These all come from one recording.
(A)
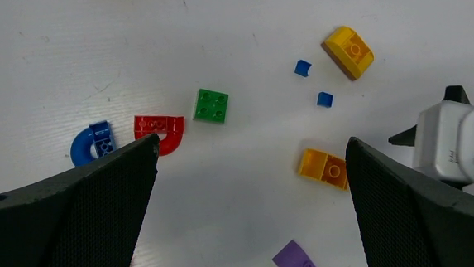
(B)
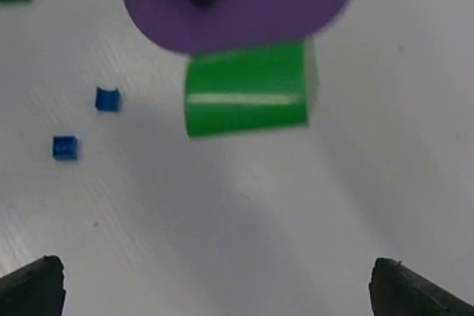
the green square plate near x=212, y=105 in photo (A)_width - 3.4 cm
